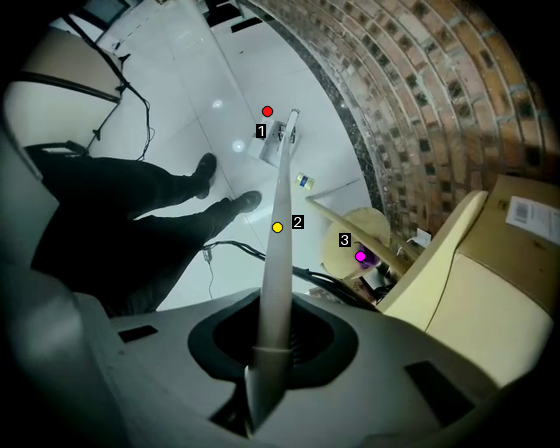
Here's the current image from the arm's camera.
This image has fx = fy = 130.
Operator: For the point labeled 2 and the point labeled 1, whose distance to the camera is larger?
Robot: point labeled 1
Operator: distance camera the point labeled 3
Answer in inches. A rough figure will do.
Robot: 22
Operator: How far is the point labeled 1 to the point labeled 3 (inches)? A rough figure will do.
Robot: 36
